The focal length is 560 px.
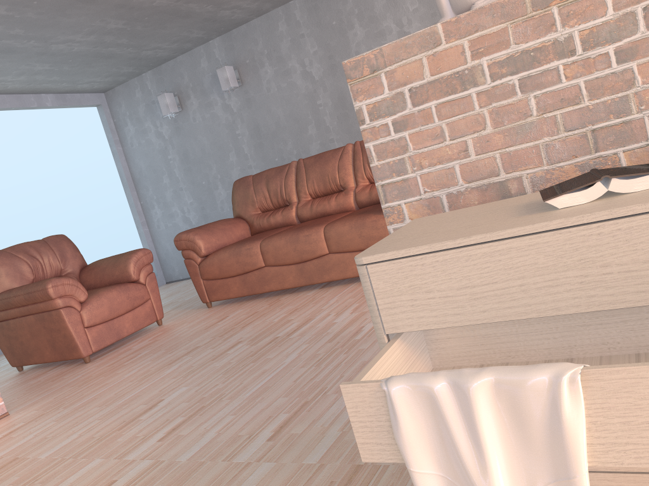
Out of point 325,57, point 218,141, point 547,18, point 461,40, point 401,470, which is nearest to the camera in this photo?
point 547,18

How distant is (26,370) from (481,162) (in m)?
3.97

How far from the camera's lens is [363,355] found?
2389mm

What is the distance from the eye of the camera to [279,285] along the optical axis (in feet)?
13.6

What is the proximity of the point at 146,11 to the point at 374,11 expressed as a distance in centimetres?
198

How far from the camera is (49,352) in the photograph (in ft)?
12.8

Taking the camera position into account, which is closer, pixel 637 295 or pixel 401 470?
pixel 637 295

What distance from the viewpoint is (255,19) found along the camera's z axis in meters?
5.67

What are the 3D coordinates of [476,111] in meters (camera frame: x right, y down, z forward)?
(0.37, -0.32, 1.36)

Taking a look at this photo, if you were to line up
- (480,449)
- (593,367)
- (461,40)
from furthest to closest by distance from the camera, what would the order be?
(461,40)
(480,449)
(593,367)

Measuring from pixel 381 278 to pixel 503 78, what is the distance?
0.60 metres

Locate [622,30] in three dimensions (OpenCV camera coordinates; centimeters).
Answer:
(63, -45, 118)

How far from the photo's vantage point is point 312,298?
3.82 meters

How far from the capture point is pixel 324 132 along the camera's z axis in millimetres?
5615

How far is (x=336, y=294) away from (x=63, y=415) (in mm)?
1739

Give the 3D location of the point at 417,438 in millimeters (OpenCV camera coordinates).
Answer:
(143, 300, 859)

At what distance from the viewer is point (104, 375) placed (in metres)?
3.34

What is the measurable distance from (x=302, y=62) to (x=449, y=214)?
459 centimetres

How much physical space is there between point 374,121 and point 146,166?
19.2 ft

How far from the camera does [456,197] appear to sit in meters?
1.44

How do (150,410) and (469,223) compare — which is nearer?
(469,223)

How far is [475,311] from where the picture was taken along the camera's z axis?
1.00m
